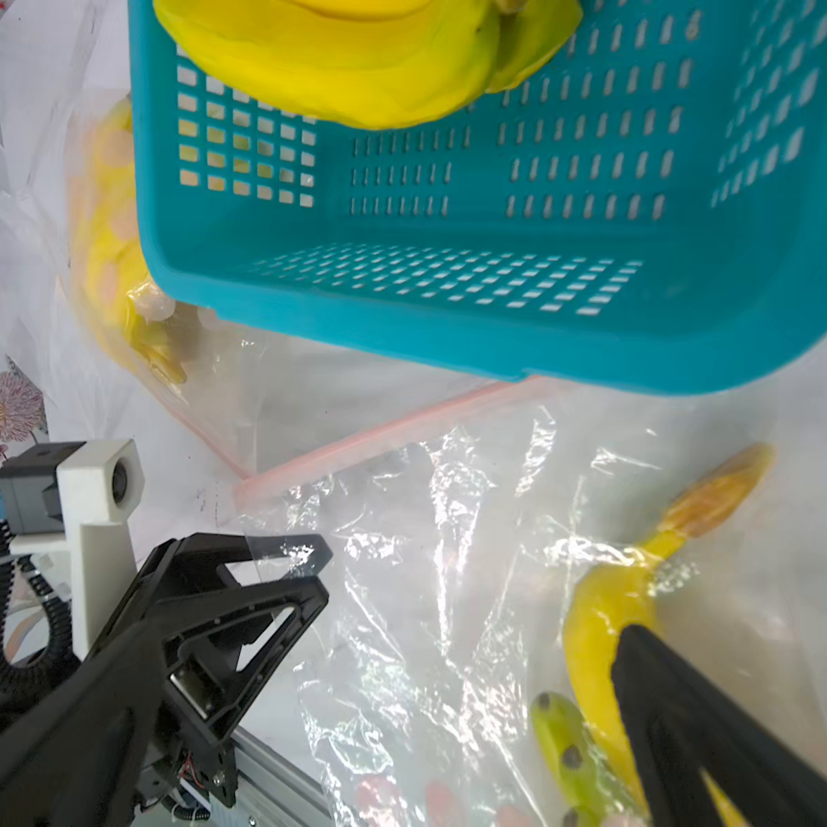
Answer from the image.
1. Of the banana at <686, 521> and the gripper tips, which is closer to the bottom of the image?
The gripper tips are closer to the bottom edge than the banana at <686, 521>.
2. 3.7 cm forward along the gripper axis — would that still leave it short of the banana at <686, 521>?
Yes.
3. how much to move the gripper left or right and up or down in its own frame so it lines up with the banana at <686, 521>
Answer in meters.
You'd move 0.116 m right and 0.034 m down.
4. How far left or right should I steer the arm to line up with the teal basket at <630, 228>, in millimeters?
Looks like 100 mm right.
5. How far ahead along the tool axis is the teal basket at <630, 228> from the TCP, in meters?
0.141 m in the pointing direction.
